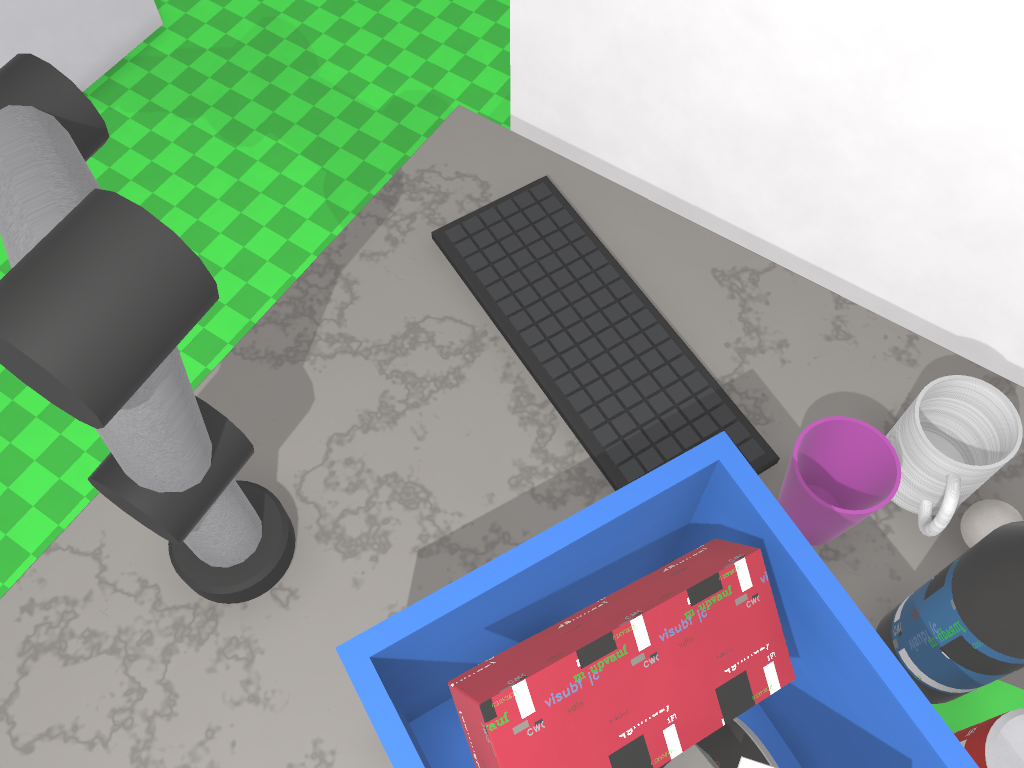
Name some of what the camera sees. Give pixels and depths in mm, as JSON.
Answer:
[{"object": "mug", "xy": [959, 433], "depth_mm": 801}, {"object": "box", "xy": [633, 670], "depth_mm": 510}]

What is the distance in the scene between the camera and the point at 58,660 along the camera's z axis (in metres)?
0.74

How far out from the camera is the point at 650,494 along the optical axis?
56.6 cm

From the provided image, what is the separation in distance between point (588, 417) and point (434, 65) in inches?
50.75

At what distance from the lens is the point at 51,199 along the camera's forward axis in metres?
0.45

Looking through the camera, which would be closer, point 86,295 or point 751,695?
point 86,295

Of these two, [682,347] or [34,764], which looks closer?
[34,764]

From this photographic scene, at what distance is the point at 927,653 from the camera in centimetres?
65.7

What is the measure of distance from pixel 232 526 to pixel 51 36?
1.43 m

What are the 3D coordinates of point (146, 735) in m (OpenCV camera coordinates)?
(-0.270, 0.260, 0.713)

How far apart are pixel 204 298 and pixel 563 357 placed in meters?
0.46

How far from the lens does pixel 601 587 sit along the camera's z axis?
0.69 m

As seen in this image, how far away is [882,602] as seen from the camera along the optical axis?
758 mm

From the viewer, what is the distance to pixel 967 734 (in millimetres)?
636

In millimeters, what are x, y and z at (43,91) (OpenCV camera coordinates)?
(-282, -176, 581)

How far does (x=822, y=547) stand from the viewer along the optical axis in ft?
2.56

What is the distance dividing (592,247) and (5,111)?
0.50 metres

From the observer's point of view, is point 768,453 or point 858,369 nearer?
point 768,453
